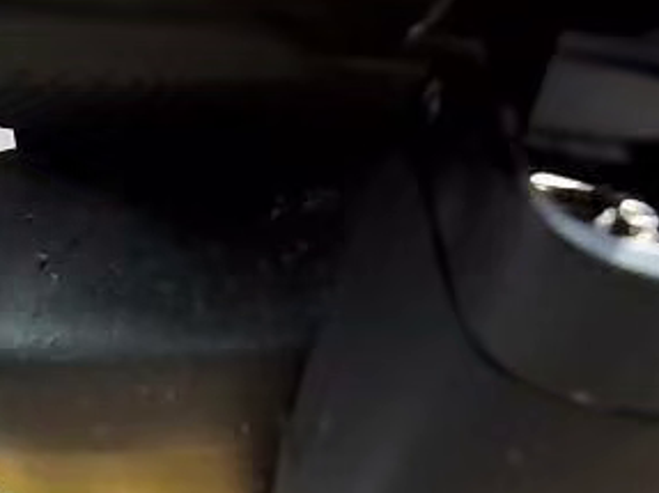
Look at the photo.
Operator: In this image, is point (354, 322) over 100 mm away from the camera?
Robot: Nope
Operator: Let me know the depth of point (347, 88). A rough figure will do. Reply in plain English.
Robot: Point (347, 88) sits about 62 mm away.
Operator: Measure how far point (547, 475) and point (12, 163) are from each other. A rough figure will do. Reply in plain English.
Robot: 66 mm or so.
